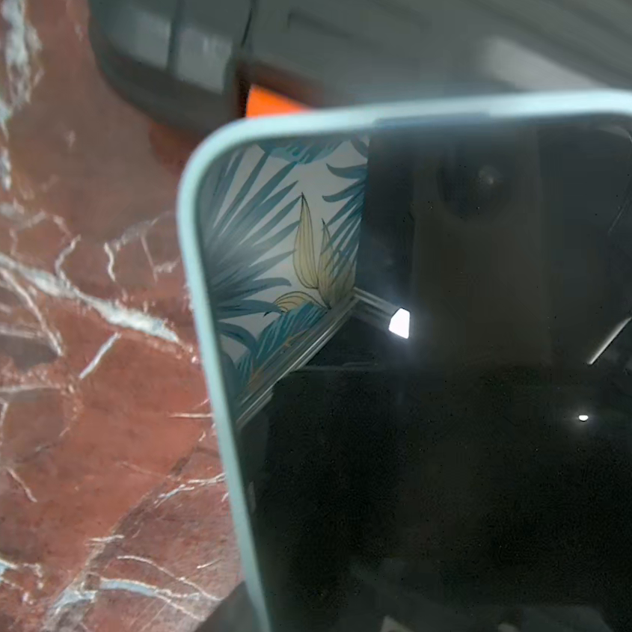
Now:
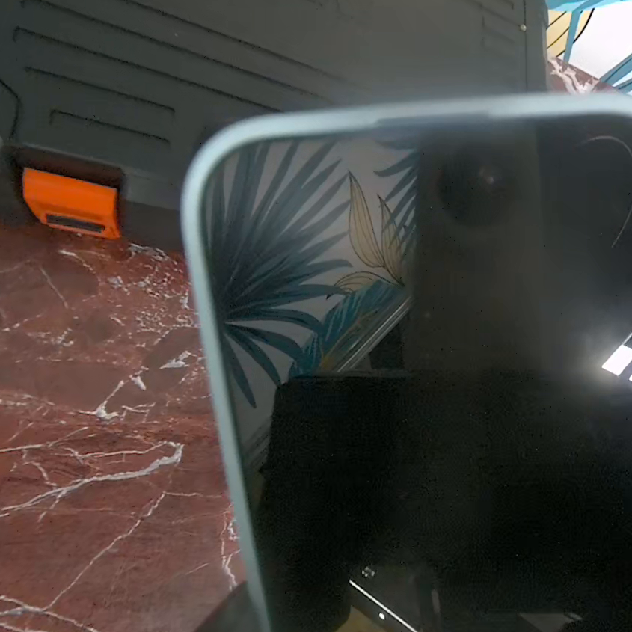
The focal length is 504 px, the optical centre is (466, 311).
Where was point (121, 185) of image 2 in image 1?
hidden
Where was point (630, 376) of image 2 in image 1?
moved
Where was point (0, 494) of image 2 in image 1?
[188, 464]
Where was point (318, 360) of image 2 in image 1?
moved
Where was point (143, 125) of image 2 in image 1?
[390, 41]
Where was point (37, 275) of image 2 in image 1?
hidden
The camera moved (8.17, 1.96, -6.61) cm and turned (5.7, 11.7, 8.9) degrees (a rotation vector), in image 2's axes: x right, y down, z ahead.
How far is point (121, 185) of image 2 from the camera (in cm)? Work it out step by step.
Match in image 1: hidden, so can't triangulate
Estimated depth ≈ 24.7 cm
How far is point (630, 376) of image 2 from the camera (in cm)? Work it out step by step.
Match in image 1: it moved, so can't triangulate
Estimated depth ≈ 7.8 cm
